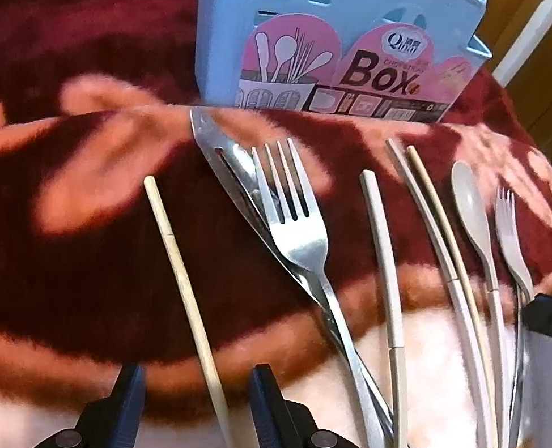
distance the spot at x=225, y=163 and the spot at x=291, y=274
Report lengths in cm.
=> 5.6 centimetres
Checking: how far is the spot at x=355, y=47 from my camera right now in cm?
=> 16.6 centimetres
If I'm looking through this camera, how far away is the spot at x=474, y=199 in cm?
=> 19.2 centimetres
